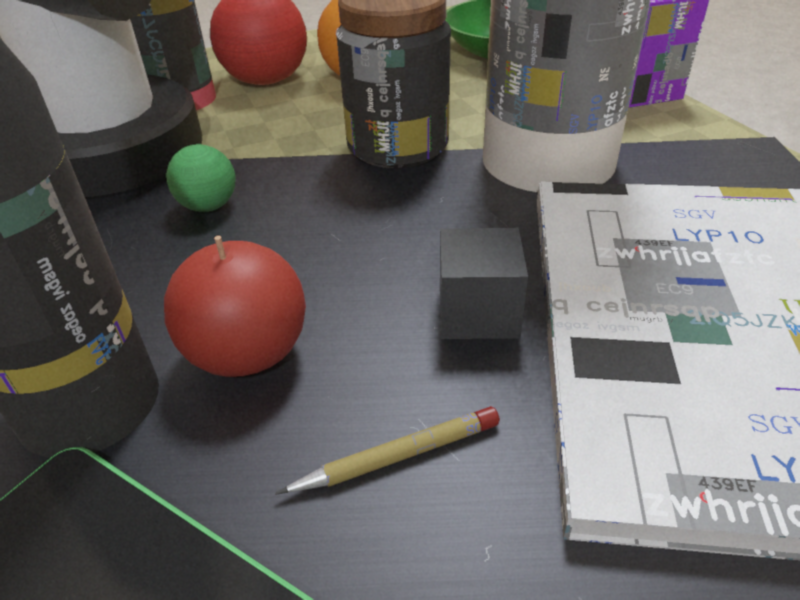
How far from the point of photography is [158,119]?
0.422 m

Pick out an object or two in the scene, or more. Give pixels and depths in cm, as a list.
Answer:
- ball [201, 178]: 37.3 cm
- pen [396, 450]: 25.1 cm

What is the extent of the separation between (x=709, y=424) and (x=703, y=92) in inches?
111.96

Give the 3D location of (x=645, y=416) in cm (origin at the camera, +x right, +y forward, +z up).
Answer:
(9.5, 25.2, -4.5)

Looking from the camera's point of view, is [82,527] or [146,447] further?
[146,447]

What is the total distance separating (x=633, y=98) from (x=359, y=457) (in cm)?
37.2

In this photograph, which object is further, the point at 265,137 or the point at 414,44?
the point at 265,137

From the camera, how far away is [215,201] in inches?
15.12

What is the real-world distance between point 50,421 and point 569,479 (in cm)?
19.6

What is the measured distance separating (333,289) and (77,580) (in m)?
0.174

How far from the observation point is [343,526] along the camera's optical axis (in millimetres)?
236

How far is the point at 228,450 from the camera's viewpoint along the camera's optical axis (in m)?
0.263

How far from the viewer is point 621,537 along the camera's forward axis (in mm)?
228

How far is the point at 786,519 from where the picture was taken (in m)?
0.217

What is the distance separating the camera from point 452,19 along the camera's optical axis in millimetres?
592

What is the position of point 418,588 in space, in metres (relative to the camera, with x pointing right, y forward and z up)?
(0.006, 0.218, -0.097)

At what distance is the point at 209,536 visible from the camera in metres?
0.226

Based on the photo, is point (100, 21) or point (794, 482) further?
point (100, 21)
